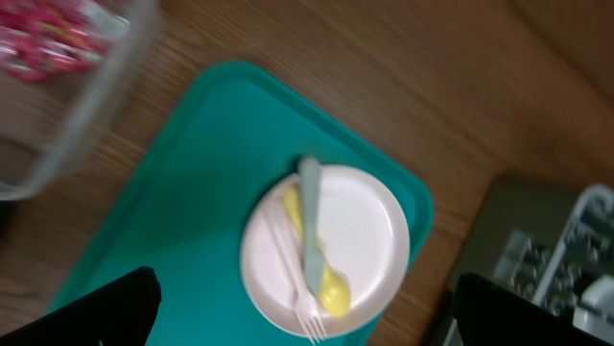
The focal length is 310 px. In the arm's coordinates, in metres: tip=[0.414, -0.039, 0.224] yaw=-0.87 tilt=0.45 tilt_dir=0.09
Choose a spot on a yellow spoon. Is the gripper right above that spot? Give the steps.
Yellow spoon: at (336, 297)
Spot straight below the gripper: (245, 184)
Error right in the image: about 0.096 m
Error up in the image: about -0.125 m
Image right, in the arm's axes = (cos(yaw), sin(yaw)) = (cos(-0.87), sin(-0.87)) = (0.645, -0.764)
Image up, in the arm's axes = (-sin(yaw), cos(yaw)) = (0.764, 0.645)
Move = error right * image right + error up * image up = 0.096 * (0.645, -0.764) + (-0.125) * (0.764, 0.645) = (-0.034, -0.154) m
Goal = tip + move = (0.414, -0.039) + (-0.034, -0.154) = (0.380, -0.193) m
Distance to move = sqrt((-0.034)^2 + (-0.154)^2) = 0.158 m
Lined up (within 0.02 m)? 0.158 >= 0.02, so no
